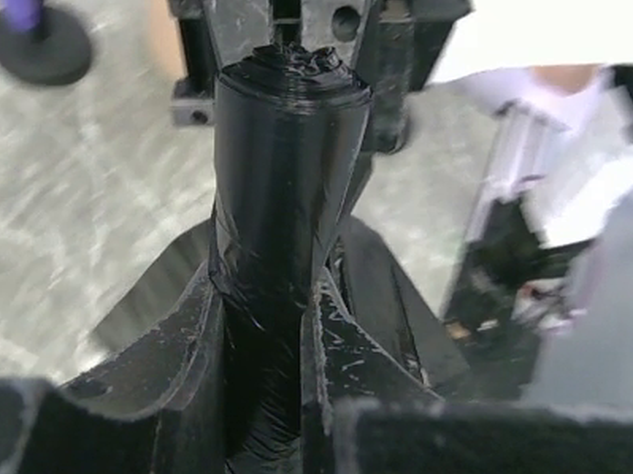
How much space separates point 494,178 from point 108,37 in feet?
1.701

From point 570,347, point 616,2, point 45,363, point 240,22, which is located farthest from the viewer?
point 570,347

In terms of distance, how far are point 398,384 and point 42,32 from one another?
0.678 m

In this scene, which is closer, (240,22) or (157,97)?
(240,22)

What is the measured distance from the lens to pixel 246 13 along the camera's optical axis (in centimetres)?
15.0

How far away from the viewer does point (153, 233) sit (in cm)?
62.0

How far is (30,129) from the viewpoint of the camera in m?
0.618

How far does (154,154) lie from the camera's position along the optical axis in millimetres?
659

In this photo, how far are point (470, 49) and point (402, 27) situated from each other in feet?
0.505

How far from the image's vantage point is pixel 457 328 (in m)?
0.702

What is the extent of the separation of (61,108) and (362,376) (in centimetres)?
64.1

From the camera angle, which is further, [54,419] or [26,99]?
[26,99]

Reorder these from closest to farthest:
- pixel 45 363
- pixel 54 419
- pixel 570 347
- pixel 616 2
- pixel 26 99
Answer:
1. pixel 54 419
2. pixel 616 2
3. pixel 45 363
4. pixel 26 99
5. pixel 570 347

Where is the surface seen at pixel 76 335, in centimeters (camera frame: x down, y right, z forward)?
(8.8, -21.4, 55.3)

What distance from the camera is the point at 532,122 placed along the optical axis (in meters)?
0.912

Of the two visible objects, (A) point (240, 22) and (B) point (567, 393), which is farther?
(B) point (567, 393)

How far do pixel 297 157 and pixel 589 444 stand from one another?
0.072 metres

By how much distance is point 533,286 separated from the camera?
0.722 metres

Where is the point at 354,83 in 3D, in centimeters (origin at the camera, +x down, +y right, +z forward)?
(-2.5, 0.6, 10.2)

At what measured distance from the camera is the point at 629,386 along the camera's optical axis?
0.762 metres

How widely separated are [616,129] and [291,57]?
1.478ft

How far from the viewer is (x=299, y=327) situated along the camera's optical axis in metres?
0.102

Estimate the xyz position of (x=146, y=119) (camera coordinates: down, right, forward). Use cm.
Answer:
(-13.0, -18.8, 67.5)
